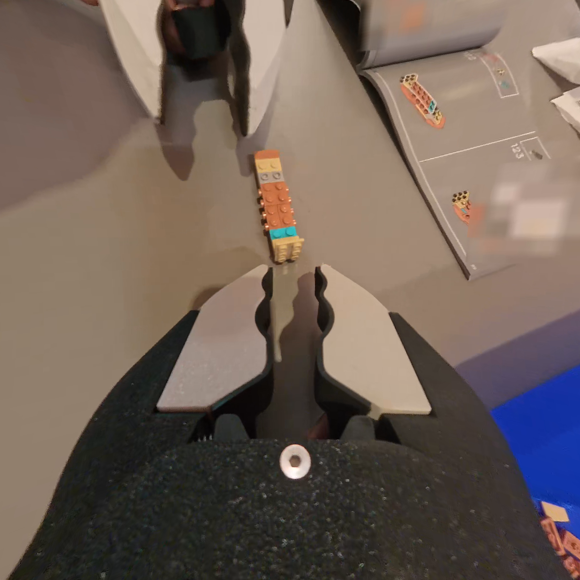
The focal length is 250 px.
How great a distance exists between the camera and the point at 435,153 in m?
0.191

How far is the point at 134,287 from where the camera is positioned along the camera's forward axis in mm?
155

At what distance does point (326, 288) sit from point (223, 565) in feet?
0.275

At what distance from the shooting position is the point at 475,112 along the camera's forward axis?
201mm

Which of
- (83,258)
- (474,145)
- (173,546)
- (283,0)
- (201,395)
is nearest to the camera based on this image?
(173,546)

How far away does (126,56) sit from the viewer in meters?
0.105

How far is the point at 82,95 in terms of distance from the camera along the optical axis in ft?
0.602

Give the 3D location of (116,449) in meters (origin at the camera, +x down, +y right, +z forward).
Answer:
(0.034, -0.037, 0.056)

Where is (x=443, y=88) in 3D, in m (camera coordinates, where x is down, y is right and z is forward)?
(-0.163, 0.124, 0.200)

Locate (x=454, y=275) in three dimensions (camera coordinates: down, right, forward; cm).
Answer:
(-1.0, 11.4, 17.3)

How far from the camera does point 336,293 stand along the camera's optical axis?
0.342 ft

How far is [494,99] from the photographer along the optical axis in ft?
0.670

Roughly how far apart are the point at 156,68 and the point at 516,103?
0.895 feet

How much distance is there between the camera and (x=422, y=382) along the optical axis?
0.070m

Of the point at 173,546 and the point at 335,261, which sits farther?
the point at 335,261

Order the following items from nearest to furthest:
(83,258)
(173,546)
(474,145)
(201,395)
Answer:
(173,546)
(201,395)
(83,258)
(474,145)

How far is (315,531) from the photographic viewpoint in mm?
42

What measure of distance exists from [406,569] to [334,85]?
269 millimetres

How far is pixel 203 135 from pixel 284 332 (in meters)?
0.153

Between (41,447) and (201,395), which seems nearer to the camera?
(201,395)

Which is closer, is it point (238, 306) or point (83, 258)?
point (238, 306)

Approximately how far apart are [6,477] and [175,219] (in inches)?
6.16

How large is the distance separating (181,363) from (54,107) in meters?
0.226
